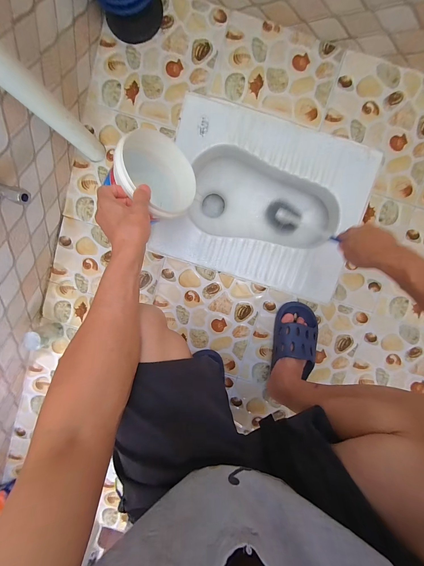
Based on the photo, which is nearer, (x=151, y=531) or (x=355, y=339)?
(x=151, y=531)

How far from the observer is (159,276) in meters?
0.634

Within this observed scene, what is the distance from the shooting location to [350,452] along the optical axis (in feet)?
0.950

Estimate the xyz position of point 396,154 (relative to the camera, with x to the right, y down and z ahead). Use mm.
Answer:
(478, -330, 582)

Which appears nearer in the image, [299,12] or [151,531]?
[151,531]

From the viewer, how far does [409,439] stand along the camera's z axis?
9.76 inches

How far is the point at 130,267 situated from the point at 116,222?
0.070 m

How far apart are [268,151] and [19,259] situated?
669 millimetres

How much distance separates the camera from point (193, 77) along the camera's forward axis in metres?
0.571

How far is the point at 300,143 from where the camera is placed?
1.931 ft

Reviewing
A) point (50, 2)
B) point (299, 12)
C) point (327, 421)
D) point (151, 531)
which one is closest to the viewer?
point (151, 531)

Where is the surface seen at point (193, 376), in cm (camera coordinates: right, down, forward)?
(-3.0, 15.4, 36.9)

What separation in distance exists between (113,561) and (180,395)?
17.7 cm

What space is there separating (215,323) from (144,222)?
0.382 metres

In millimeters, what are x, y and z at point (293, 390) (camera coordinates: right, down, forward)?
(183, 244, 510)

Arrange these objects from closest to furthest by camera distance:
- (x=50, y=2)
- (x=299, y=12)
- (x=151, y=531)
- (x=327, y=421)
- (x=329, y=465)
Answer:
(x=151, y=531)
(x=329, y=465)
(x=327, y=421)
(x=50, y=2)
(x=299, y=12)

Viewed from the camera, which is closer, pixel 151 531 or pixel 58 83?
pixel 151 531

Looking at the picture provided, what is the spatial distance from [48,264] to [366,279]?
0.878 meters

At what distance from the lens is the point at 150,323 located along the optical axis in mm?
342

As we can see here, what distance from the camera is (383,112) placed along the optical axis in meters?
0.572

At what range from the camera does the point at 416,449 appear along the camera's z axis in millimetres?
237

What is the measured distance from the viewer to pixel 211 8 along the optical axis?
0.552 m

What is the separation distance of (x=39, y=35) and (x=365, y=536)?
923 millimetres
